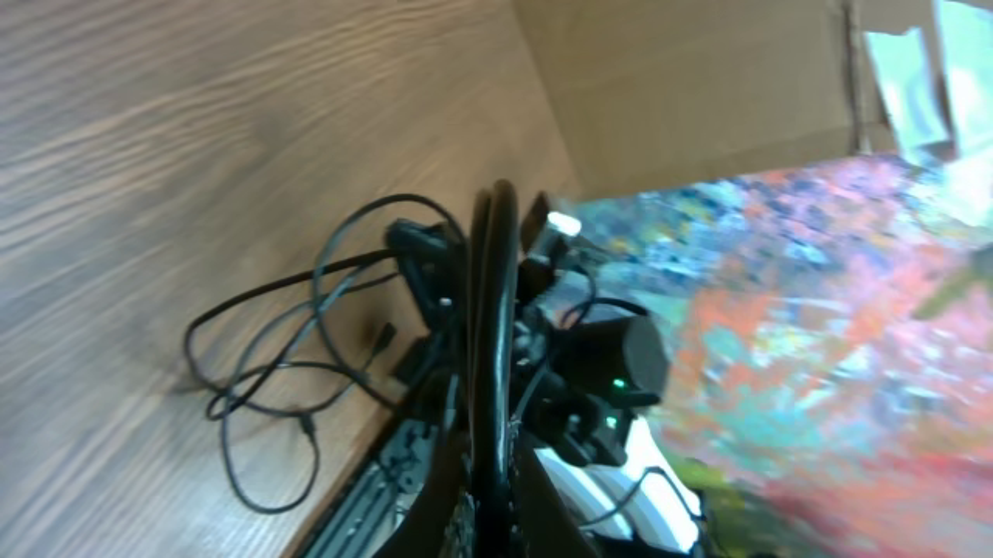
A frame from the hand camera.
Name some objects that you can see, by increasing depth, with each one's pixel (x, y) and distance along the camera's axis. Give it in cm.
1. cardboard box: [644, 95], 82.5 cm
2. colorful painted sheet: [827, 327], 96.1 cm

